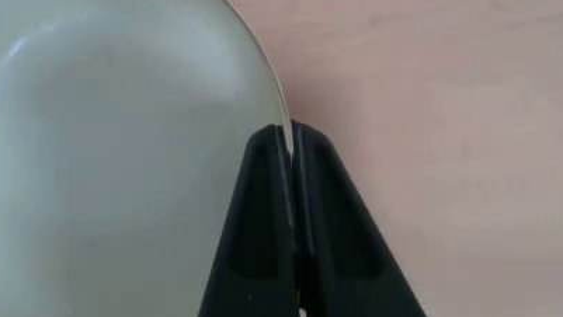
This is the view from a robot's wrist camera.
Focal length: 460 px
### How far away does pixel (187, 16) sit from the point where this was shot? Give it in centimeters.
About 15.2 centimeters.

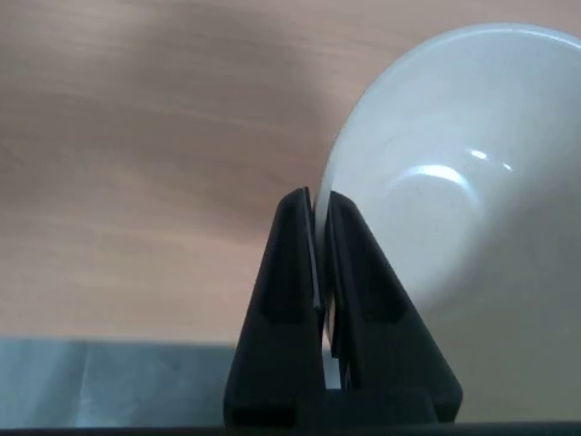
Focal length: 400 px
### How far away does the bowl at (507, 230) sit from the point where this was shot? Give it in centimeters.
About 16.0 centimeters.

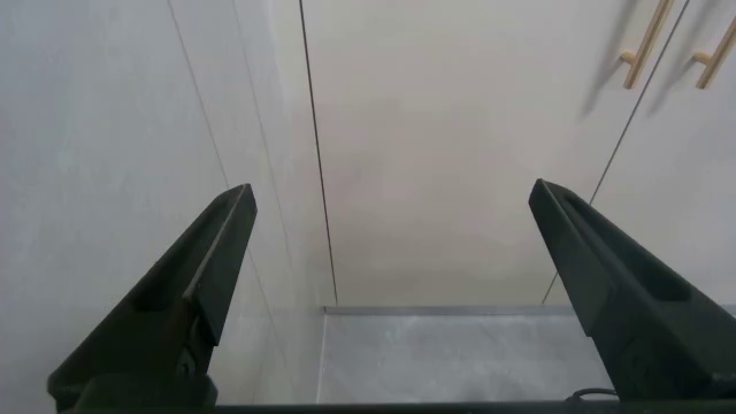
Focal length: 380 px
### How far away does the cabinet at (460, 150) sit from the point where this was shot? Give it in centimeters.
About 49.5 centimeters.

